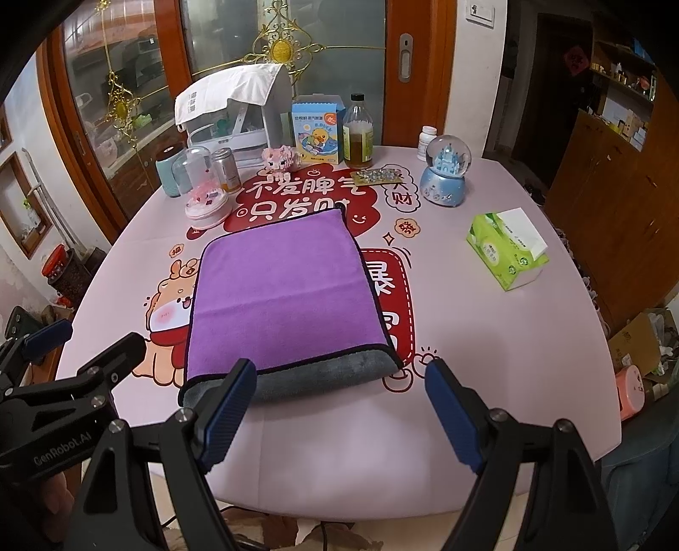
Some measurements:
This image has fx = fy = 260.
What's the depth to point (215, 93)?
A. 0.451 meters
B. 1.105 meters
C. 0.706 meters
A. 0.451 meters

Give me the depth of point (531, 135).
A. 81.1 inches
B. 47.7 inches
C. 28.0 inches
A. 81.1 inches

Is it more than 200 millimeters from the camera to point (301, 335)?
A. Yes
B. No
A. Yes

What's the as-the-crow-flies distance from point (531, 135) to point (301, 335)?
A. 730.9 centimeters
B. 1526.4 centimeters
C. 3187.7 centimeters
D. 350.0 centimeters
D. 350.0 centimeters

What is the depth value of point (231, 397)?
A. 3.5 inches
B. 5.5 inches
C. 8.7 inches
A. 3.5 inches

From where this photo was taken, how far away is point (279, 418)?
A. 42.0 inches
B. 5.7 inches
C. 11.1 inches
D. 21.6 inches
C. 11.1 inches

